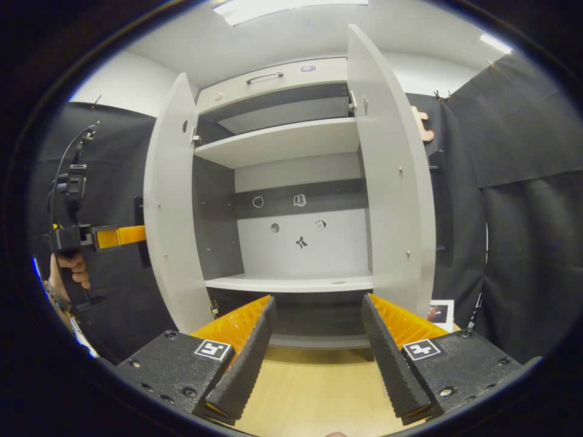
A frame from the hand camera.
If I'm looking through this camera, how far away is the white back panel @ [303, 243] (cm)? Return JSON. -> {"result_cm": 72.0}
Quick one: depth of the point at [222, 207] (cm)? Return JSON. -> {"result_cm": 66.9}
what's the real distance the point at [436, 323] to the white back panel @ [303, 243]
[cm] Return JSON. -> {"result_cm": 57.9}
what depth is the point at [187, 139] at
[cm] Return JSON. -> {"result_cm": 45.7}
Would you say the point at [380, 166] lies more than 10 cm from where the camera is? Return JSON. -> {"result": true}
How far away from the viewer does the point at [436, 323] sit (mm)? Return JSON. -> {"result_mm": 390}
